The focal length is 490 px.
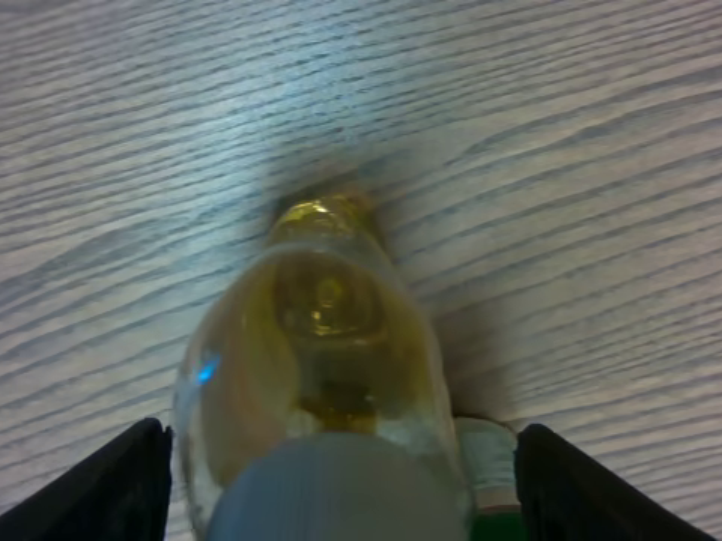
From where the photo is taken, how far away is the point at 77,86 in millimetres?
169

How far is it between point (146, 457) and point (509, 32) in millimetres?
174

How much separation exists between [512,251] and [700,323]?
9.0cm

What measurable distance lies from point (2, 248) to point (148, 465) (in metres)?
0.14

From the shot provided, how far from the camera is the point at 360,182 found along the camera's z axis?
0.18 metres

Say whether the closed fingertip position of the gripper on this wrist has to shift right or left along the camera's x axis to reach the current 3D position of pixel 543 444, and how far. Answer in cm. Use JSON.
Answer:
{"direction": "right", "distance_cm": 3.2}

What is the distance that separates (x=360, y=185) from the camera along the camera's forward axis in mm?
183

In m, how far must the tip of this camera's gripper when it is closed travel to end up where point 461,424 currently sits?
0.12

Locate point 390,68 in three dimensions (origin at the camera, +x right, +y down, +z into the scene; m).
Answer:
(0.010, -0.073, 0.174)

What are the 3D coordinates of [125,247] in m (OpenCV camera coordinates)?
(-0.089, -0.009, 0.183)

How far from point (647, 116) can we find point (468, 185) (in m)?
0.07

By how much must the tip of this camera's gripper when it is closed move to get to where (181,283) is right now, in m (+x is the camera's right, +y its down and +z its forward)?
(-0.068, -0.029, 0.093)

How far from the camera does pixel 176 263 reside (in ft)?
0.61

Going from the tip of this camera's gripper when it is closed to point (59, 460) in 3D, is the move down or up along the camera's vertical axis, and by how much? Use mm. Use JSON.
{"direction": "down", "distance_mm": 45}

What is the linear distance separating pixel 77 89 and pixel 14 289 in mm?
80

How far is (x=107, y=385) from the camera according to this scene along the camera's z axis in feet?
0.64

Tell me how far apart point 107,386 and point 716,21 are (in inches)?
10.70

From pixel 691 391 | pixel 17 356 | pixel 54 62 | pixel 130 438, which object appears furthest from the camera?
pixel 691 391

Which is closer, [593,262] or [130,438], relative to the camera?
[130,438]

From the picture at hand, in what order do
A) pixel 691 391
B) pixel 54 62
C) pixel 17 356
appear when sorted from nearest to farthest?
pixel 54 62
pixel 17 356
pixel 691 391

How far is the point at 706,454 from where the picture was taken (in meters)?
0.22

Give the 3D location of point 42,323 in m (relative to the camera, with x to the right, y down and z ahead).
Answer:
(-0.124, 0.021, 0.188)

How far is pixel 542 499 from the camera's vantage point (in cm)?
8.3

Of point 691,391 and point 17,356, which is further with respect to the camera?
point 691,391

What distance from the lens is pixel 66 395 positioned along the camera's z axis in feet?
0.64

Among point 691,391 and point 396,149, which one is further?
point 691,391

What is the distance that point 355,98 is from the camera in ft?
0.58
